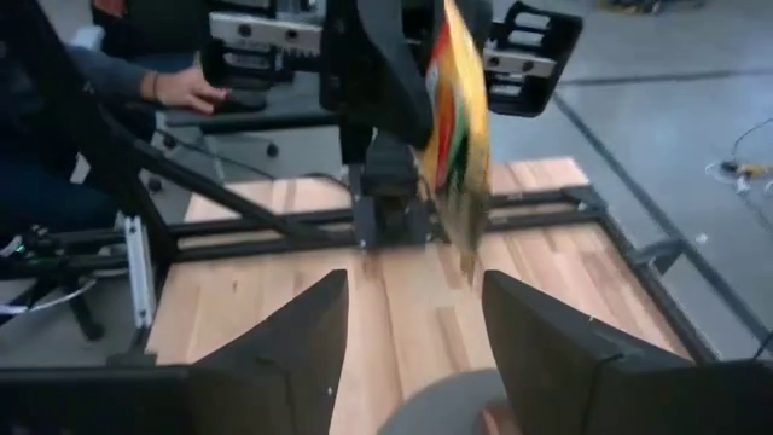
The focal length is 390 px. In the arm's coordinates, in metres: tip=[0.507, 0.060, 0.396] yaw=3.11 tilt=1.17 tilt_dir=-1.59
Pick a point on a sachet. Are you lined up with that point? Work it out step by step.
Sachet: at (457, 127)
Going straight down, the gripper lands: below the picture
Error right in the picture ≈ 0.012 m
Error up in the picture ≈ 0.038 m
Picture right, in the arm's axes = (cos(yaw), sin(yaw)) = (cos(3.11), sin(3.11)) = (-1.000, 0.032)
Picture up, in the arm's axes = (-sin(yaw), cos(yaw)) = (-0.032, -1.000)
Move = error right * picture right + error up * picture up = 0.012 * (-1.000, 0.032) + 0.038 * (-0.032, -1.000) = (-0.013, -0.038) m
Target = tip + move = (0.507, 0.060) + (-0.013, -0.038) = (0.494, 0.022) m
Distance to move = sqrt((-0.013)^2 + (-0.038)^2) = 0.040 m
Lined up (within 0.02 m)? 0.040 >= 0.02, so no
